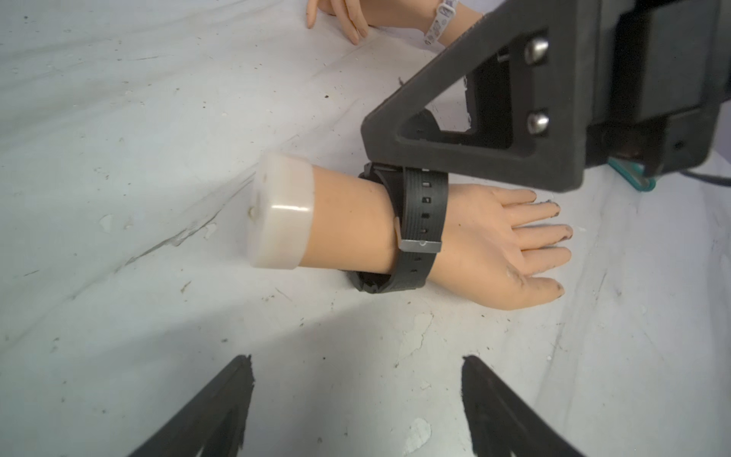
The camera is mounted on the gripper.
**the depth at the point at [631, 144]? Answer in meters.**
It's about 0.085 m away.

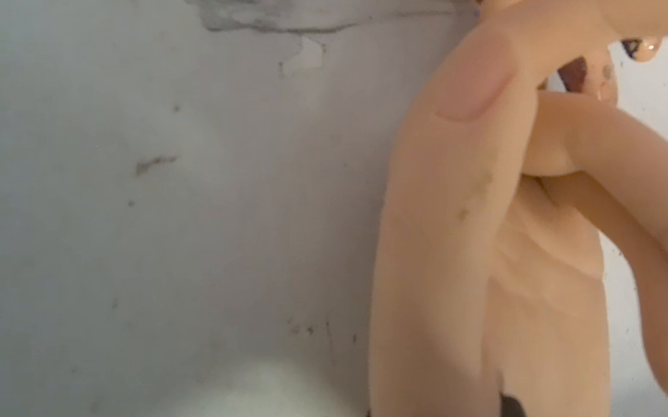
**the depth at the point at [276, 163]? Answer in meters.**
It's about 0.109 m away.

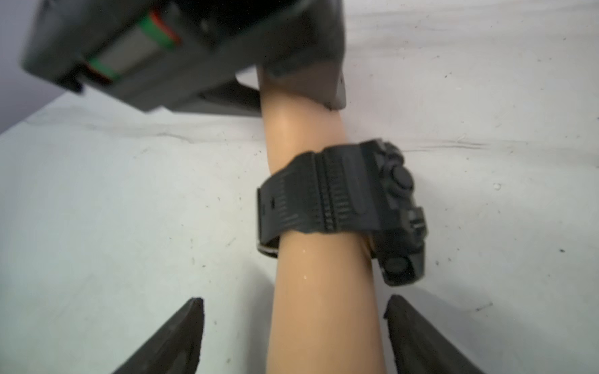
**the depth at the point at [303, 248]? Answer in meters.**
It's about 0.078 m away.

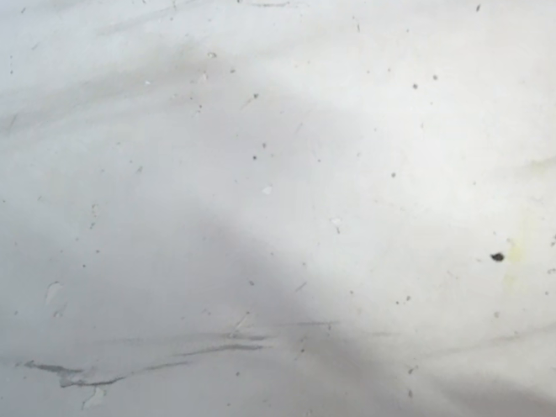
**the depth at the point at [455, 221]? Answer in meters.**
It's about 0.172 m away.

